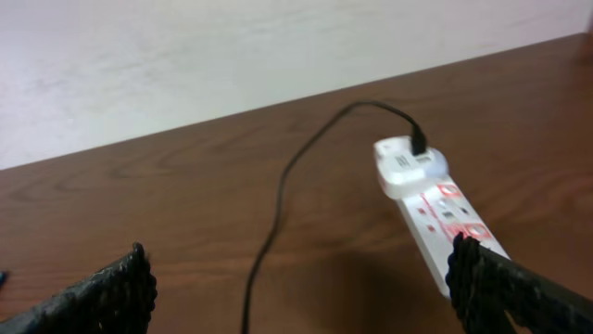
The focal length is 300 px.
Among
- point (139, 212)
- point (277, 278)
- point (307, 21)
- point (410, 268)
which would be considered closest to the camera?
point (410, 268)

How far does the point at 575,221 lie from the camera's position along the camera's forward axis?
287 millimetres

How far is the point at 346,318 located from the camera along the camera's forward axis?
270 millimetres

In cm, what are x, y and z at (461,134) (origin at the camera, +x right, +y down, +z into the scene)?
(23.0, -4.2, 40.9)

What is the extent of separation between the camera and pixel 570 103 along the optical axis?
407 millimetres

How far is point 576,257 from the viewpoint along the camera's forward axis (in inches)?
10.37

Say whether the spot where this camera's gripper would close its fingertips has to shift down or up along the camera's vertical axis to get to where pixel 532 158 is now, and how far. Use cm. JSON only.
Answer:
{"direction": "up", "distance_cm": 4.4}

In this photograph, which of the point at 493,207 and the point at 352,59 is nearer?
the point at 493,207

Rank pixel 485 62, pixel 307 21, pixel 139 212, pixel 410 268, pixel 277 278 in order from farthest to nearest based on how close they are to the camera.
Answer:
pixel 485 62 > pixel 307 21 > pixel 139 212 > pixel 277 278 > pixel 410 268

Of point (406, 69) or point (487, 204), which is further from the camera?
point (406, 69)

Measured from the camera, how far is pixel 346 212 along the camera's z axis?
35.8 centimetres

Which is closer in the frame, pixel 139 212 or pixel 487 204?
pixel 487 204

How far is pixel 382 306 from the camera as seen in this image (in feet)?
0.89

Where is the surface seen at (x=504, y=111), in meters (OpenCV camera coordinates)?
(0.300, -0.076, 0.424)

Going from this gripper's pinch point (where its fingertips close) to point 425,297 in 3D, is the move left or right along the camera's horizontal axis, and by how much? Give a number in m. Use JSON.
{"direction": "right", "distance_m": 0.118}

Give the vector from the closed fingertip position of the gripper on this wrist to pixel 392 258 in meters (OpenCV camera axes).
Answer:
(0.100, 0.059, 0.207)

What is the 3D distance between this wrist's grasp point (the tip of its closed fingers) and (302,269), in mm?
233

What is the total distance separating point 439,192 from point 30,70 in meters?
0.65

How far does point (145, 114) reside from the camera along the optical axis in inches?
22.61

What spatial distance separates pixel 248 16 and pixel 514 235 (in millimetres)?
463

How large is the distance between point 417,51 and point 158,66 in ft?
1.52

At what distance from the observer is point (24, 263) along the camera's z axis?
0.41 metres

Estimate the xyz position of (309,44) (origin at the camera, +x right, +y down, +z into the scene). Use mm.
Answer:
(27, -209, 521)

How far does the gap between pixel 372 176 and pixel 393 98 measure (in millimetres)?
188

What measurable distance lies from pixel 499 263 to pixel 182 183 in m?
0.45

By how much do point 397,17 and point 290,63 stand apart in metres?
0.20

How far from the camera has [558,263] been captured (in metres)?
0.26
